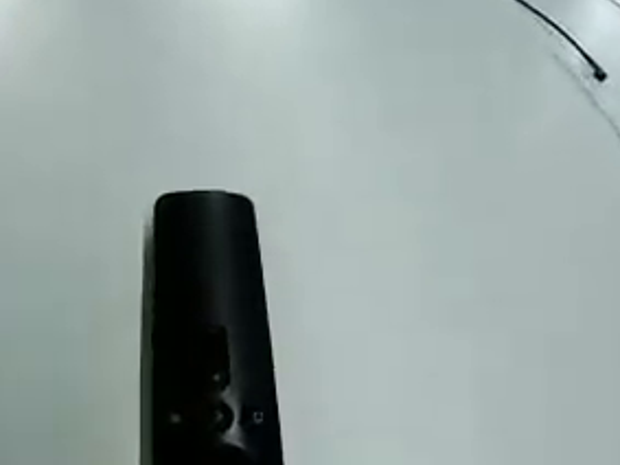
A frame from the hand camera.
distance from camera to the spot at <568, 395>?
That's 15.9 centimeters.
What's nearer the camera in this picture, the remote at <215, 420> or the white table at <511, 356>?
The remote is closest.
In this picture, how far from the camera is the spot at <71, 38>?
Maybe 26.6 centimeters.
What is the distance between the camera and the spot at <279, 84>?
About 24.6 centimeters.
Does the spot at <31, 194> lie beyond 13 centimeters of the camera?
yes
